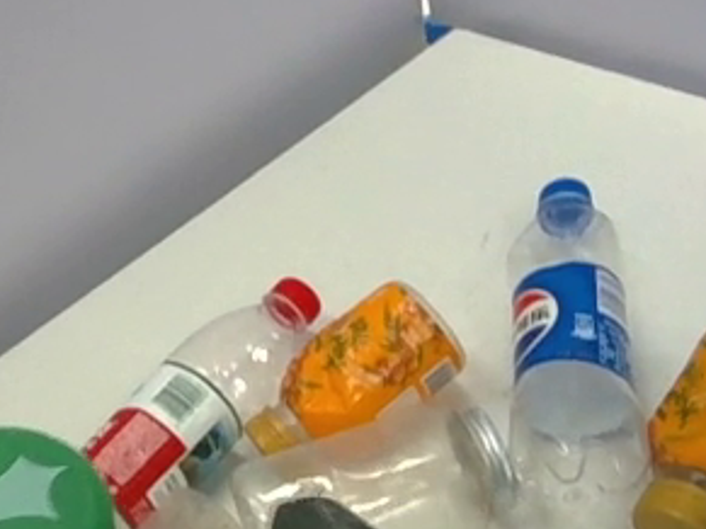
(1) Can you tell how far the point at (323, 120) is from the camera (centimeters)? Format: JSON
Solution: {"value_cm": 91.0}
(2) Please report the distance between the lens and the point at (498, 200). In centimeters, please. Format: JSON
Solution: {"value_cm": 74.9}
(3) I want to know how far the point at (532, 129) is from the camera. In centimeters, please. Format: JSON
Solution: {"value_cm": 80.1}
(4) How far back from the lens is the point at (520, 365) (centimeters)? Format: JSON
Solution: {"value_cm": 56.8}
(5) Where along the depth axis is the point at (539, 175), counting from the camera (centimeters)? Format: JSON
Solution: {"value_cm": 76.1}
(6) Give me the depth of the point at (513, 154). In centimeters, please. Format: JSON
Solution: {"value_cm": 78.6}
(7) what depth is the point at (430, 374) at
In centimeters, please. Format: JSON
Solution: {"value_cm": 57.3}
